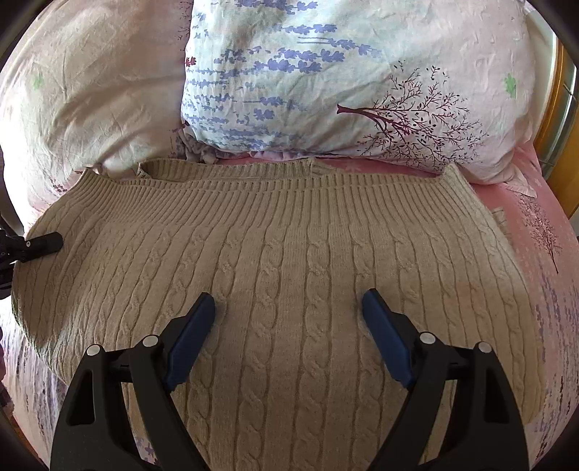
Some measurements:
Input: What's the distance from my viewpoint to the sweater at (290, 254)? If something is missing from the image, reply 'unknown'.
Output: 13.5 centimetres
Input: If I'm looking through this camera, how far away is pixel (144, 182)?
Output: 19.2 centimetres
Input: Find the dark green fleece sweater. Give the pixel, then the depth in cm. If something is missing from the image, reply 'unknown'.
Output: unknown
